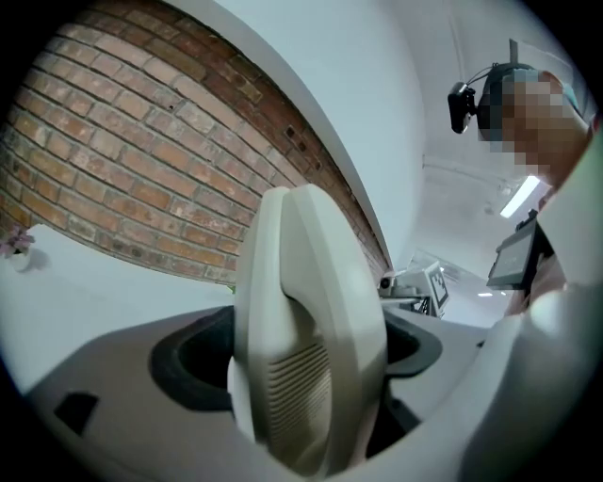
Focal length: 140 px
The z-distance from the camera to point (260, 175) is 44.0 centimeters.
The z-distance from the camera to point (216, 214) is 39.5 centimeters.
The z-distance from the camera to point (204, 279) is 43.6 centimeters.
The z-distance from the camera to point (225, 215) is 41.5 centimeters.
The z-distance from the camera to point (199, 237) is 38.3 centimeters.
